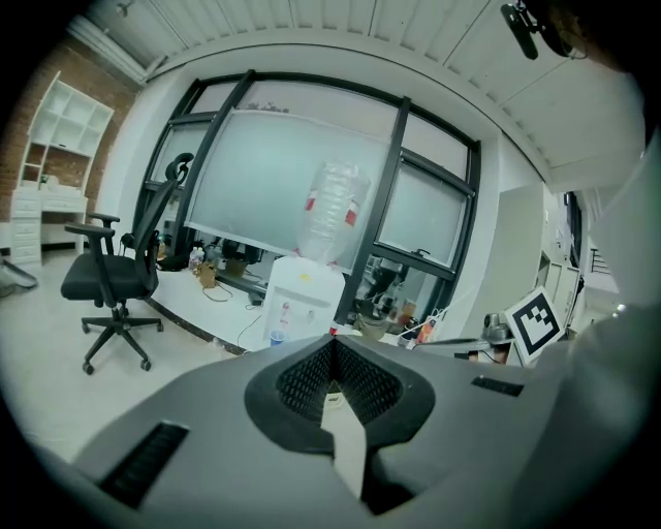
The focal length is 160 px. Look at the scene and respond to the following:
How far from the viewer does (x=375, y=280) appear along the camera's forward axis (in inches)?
52.83

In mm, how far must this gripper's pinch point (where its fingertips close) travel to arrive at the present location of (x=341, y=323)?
1209

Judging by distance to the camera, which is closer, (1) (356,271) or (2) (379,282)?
(1) (356,271)

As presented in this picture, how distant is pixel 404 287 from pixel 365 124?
157.7 centimetres

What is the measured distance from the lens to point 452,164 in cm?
119.3

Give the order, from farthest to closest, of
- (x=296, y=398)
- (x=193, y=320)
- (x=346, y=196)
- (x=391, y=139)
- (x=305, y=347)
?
(x=391, y=139) > (x=193, y=320) > (x=346, y=196) > (x=305, y=347) > (x=296, y=398)

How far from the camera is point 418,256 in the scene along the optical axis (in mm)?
1214

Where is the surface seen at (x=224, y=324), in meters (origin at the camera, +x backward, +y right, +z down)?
(-0.935, -0.750, 0.440)

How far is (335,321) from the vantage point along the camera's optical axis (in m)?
1.235

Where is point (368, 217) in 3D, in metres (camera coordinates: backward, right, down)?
(-1.187, 0.293, -0.358)

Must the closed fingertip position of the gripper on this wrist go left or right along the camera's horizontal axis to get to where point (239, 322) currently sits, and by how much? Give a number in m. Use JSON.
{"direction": "left", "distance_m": 0.633}

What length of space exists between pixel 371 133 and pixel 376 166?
1.144ft

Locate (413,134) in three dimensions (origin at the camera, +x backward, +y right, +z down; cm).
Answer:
(-115.0, 79.7, -123.7)

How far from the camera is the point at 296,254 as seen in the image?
0.743 meters

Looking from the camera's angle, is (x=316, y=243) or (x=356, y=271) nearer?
(x=316, y=243)

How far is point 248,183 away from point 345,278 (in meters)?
1.173

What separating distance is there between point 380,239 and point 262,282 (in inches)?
44.79

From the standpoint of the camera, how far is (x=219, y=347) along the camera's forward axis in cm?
92.2

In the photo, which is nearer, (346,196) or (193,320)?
(346,196)

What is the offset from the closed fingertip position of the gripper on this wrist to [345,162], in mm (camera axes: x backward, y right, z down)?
(-473, 52, -470)

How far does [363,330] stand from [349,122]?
1779 millimetres

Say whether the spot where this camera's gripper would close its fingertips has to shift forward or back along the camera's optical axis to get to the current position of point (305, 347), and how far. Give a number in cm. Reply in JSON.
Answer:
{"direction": "back", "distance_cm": 2.7}

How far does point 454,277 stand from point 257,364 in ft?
5.457

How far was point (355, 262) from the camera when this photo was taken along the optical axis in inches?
46.98

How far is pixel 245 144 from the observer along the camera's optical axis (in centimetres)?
113.6

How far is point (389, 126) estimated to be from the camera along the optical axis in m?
1.138

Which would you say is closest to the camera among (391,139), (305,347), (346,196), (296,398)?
(296,398)
